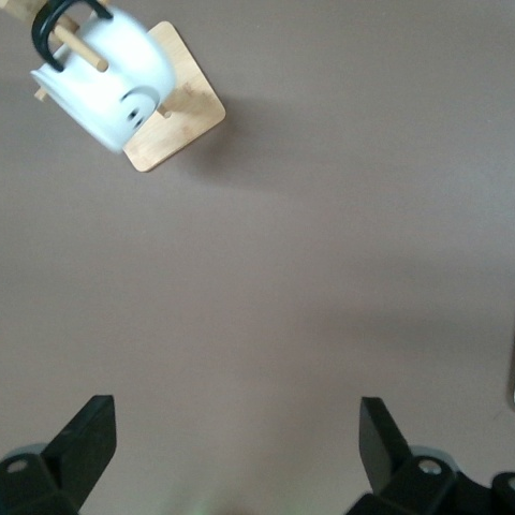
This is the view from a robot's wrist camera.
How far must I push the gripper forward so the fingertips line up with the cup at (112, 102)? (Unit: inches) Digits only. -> 7.3
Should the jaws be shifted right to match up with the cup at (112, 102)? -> no
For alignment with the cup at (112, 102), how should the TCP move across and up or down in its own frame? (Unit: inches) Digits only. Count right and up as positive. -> (-4.4, 6.9)
